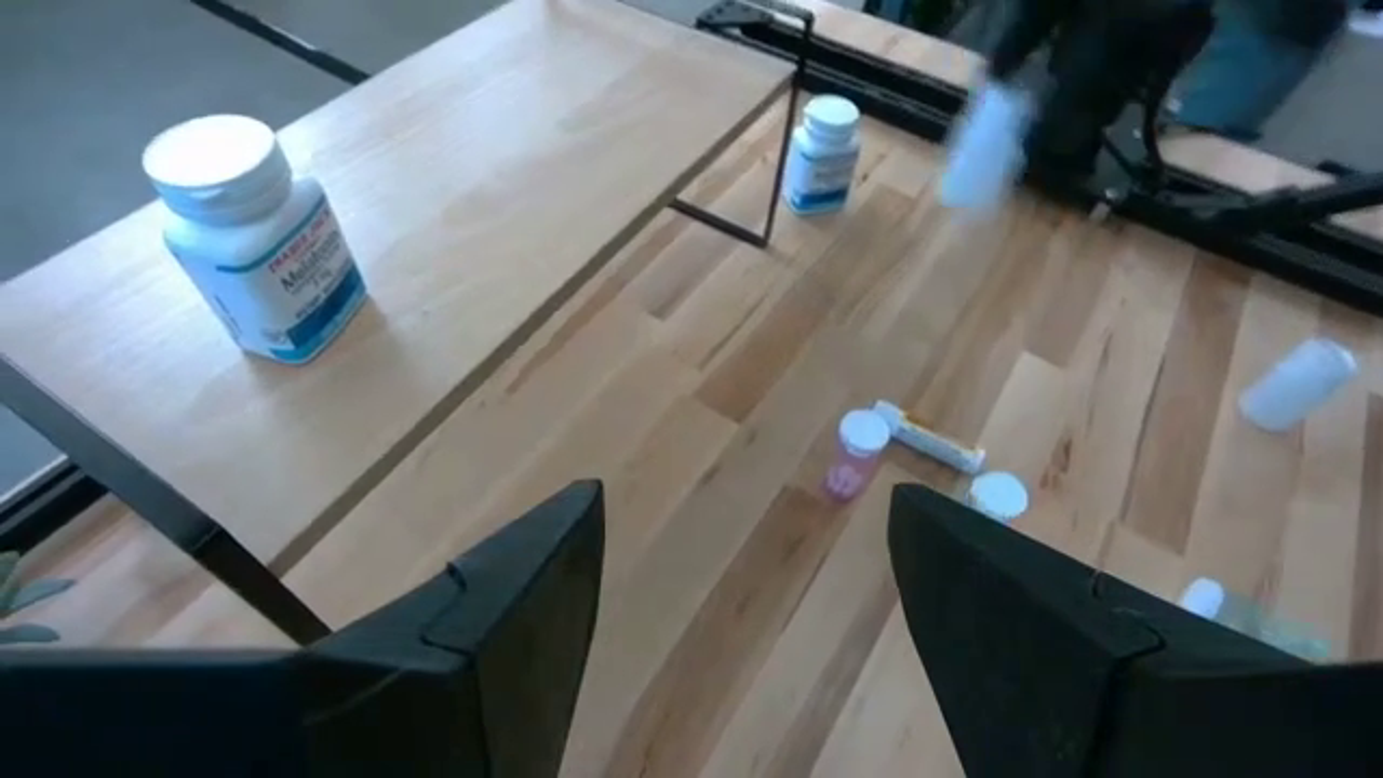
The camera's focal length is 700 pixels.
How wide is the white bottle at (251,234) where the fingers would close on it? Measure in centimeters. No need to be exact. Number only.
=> 5
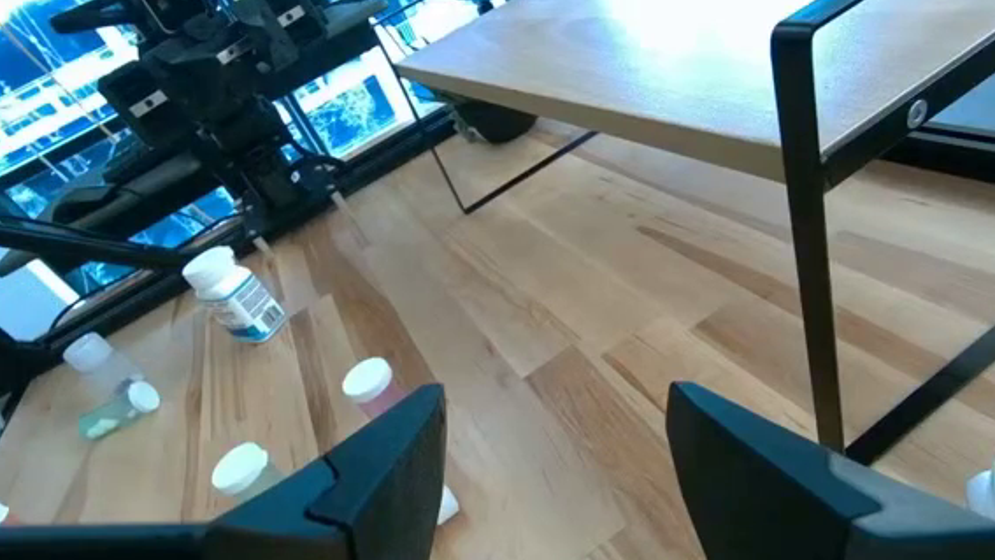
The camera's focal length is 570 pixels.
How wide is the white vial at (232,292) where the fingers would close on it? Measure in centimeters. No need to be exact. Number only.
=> 5
